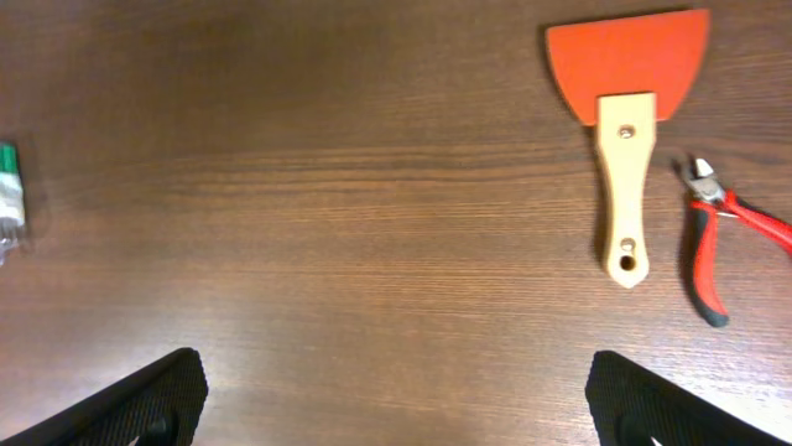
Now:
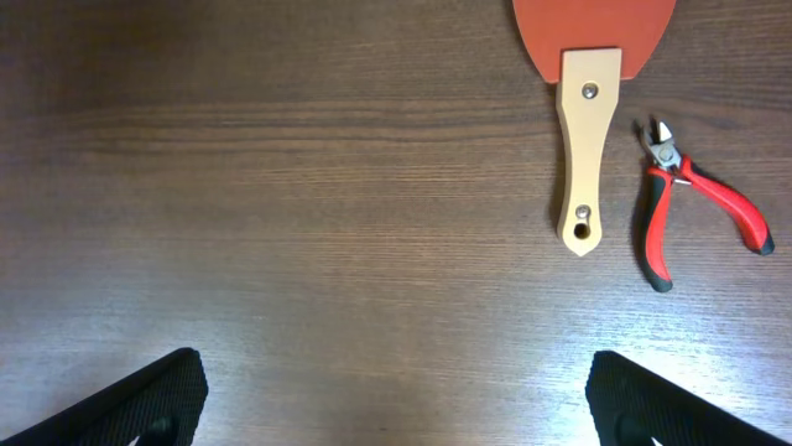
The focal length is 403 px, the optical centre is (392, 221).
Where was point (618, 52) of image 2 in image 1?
[651, 96]
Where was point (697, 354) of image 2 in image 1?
[766, 398]
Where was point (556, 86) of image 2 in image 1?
[593, 128]
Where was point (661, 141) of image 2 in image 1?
[702, 176]
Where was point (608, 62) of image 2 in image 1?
[642, 105]
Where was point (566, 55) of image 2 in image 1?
[601, 100]
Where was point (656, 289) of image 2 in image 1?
[711, 324]
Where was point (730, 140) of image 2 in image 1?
[774, 175]
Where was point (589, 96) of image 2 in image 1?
[626, 136]
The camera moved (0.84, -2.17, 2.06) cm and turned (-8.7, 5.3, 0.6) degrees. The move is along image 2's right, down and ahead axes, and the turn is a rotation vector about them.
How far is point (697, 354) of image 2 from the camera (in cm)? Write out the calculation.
Same point in image 1: (766, 398)
Lens distortion: small
Without the rotation = (766, 398) rotated by (8.7, -5.3, -0.6) degrees = (688, 316)
Parallax in y = 316 - 354 = -38 px
Pixels from centre = 316 - 221 = 95 px
Depth = (focal length × move down - pixels from centre × move ahead) / parallax = (403 × (-2.17) - 95 × 2.06) / (-38) = (-874.51 - 195.7) / (-38) = -1070.21 / (-38) = 28.2 cm
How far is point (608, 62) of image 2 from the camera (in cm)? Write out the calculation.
Same point in image 1: (642, 105)
Lens distortion: small
Without the rotation = (642, 105) rotated by (8.7, -5.3, -0.6) degrees = (604, 41)
Parallax in y = 41 - 62 = -21 px
Pixels from centre = 41 - 221 = -180 px
Depth = (focal length × move down - pixels from centre × move ahead) / parallax = (403 × (-2.17) - (-180) × 2.06) / (-21) = (-874.51 - (-370.8)) / (-21) = -503.71 / (-21) = 24.0 cm
